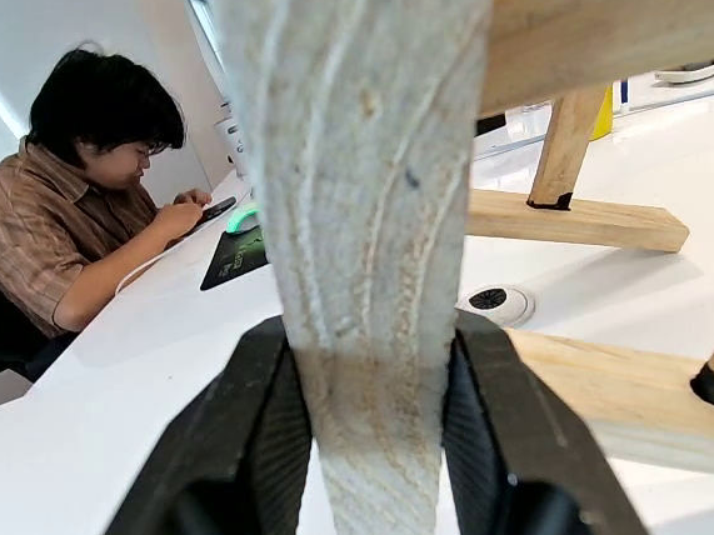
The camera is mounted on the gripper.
Quick sanity check: the board seen at 364,150 more than 100 millimetres out from the camera? True or false? -> False.
Checking: how far is the board seen at 364,150 from point 428,190 (millimetres)? A rough figure will do. Write numbers in words. -> Eleven millimetres.
So how far away from us is point 582,74 in this picture (millimetres)? A rough figure will do. Write numbers in words. -> Seventy-three millimetres.
From where the camera sits, does point 138,305 lie nearer than point 450,314? True or false? -> False.
